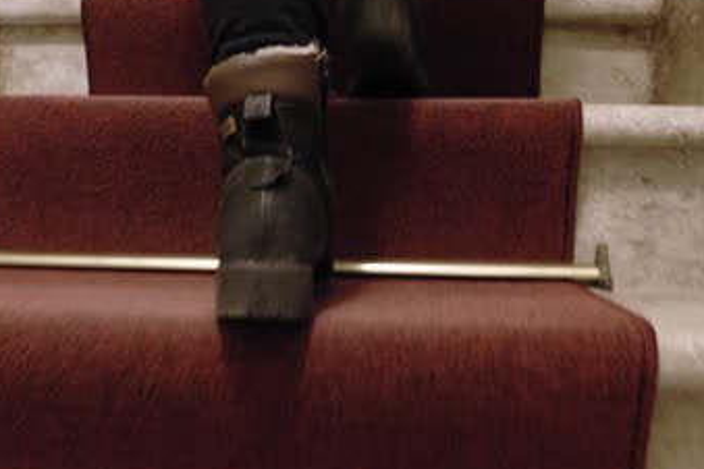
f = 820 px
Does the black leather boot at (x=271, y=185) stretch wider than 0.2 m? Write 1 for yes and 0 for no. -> 0
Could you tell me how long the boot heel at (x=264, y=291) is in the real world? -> approx. 0.081 m
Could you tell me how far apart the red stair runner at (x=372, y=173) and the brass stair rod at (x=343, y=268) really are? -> approx. 0.119 m
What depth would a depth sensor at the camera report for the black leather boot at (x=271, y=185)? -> approx. 0.731 m
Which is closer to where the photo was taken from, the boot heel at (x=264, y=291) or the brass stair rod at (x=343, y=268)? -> the boot heel
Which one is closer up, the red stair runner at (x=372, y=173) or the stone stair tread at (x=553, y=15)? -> the red stair runner
